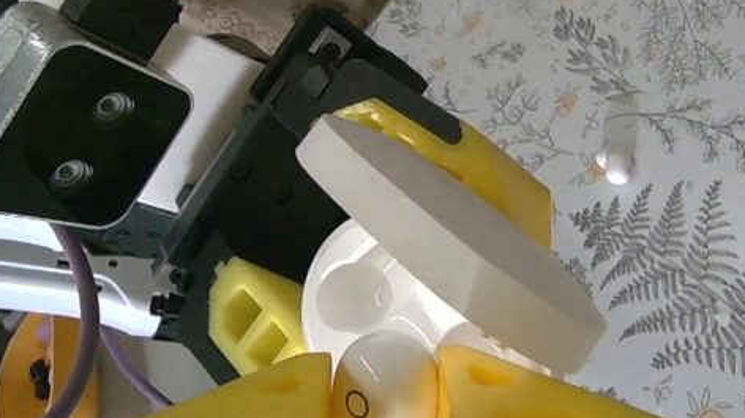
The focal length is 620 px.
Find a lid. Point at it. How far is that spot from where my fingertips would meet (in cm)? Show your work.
Where the fingertips would meet: pixel (383, 379), depth ≈ 9.3 cm
Lid: pixel (453, 240), depth ≈ 7.9 cm
Ahead = object depth − fingertip depth = 7.9 − 9.3 = -1.4 cm
Right of the fingertips ≈ 0.9 cm
Down from the fingertips ≈ -2.3 cm
Total distance = √(ahead² + right² + down²) = √((-1.4)² + 0.9² + (-2.3)²) = 2.8 cm
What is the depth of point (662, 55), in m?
0.390
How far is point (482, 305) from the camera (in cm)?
7.8
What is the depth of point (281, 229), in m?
0.173
